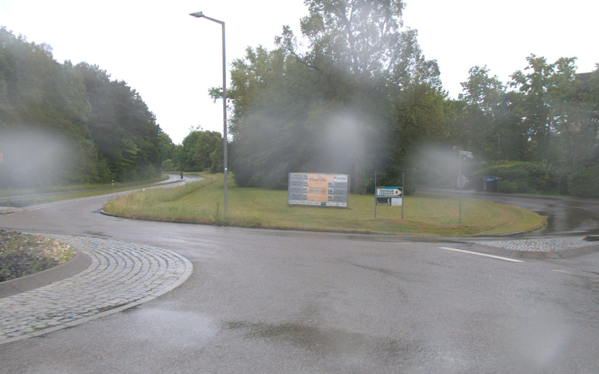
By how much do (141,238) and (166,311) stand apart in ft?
33.9

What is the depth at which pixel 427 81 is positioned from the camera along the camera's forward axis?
5505cm

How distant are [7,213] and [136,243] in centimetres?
1536

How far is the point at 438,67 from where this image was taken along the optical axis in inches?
2414

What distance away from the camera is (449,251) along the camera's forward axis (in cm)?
1555

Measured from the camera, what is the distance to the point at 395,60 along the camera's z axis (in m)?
56.9

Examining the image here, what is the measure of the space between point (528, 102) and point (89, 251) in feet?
229

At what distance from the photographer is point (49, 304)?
7.69 metres

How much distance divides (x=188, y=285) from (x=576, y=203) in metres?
53.8

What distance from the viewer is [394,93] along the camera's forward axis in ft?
215

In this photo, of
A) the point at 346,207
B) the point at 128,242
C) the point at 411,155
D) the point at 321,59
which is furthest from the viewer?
the point at 411,155

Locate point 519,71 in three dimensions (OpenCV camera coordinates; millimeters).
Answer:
(28114, -14149, 78204)

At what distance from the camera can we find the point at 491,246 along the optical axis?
16245 millimetres

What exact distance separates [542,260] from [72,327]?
35.6 feet

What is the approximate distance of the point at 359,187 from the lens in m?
57.8

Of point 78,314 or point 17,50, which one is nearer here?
point 78,314

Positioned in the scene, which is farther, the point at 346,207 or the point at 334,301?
the point at 346,207

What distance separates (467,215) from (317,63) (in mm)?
29475

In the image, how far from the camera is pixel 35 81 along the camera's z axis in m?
78.6

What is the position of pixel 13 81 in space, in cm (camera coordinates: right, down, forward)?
(-3541, -1245, 7443)

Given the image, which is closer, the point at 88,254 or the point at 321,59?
the point at 88,254

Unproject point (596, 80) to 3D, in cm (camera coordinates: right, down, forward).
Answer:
(2590, -890, 5340)

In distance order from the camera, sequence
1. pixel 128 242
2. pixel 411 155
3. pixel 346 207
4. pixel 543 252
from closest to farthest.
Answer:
pixel 543 252 → pixel 128 242 → pixel 346 207 → pixel 411 155
